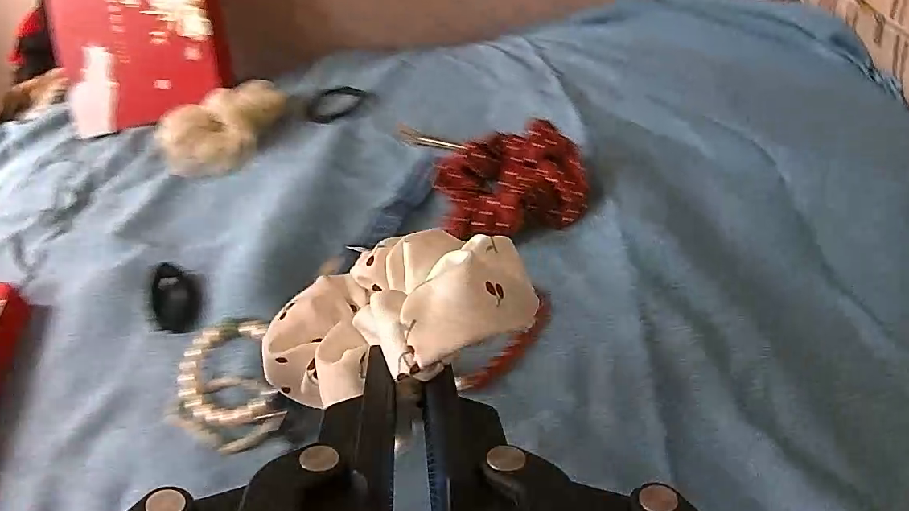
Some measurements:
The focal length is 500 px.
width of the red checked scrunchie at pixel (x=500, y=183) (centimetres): 8.6
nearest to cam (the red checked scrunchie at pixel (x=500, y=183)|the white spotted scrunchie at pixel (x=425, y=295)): white spotted scrunchie
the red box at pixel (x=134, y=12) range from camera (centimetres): 44.6
